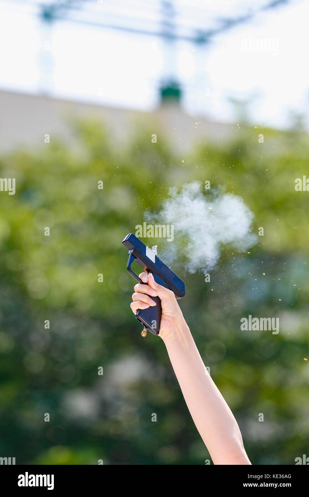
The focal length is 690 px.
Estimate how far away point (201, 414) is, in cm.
111.4
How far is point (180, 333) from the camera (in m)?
1.193
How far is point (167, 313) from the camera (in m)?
1.230
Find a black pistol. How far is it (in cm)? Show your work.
Location: (158, 276)
Opposite edges: (132, 233), (158, 333)
Apparent size = √((158 − 132)² + (333 − 233)²) = 103 px
True size ≈ 19.5 cm
Distance = focal length × true size / apparent size = 690 × 19.5 / 103 = 130.6 cm
